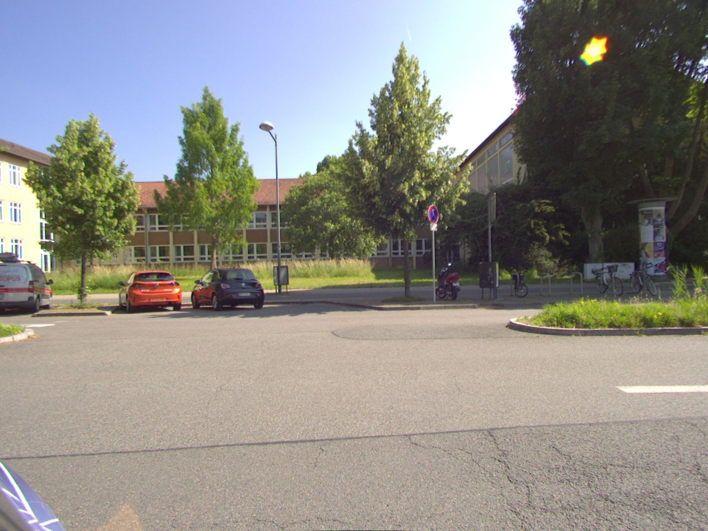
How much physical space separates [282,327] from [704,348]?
24.5 feet

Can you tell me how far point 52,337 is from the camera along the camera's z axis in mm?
8999

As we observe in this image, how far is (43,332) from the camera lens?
10024 mm

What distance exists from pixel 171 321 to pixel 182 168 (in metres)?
24.7

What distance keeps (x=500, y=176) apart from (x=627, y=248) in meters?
14.6

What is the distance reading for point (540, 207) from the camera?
97.3 ft

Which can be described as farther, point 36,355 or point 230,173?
point 230,173

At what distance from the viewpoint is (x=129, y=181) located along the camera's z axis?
55.3ft

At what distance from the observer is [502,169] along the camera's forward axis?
122 feet

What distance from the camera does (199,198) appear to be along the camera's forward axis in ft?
101

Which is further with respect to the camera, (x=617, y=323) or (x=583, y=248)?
(x=583, y=248)

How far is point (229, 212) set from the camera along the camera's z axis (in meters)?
32.4

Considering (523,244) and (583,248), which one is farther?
(583,248)

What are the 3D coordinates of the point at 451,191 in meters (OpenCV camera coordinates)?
(3.37, -2.48, 15.20)

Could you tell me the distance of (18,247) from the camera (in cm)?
4507

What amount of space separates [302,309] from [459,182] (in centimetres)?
696

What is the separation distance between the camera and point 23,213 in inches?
1797

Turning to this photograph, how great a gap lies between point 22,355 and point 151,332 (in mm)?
2426

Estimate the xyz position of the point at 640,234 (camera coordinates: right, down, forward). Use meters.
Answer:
(15.45, -1.61, 23.42)

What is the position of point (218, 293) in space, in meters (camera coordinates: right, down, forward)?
(-4.45, 0.89, 14.66)

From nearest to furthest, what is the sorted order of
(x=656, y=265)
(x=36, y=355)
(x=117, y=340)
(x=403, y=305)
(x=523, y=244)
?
1. (x=36, y=355)
2. (x=117, y=340)
3. (x=403, y=305)
4. (x=656, y=265)
5. (x=523, y=244)

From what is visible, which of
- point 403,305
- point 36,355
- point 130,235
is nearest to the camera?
point 36,355

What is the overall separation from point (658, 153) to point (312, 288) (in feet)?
60.5
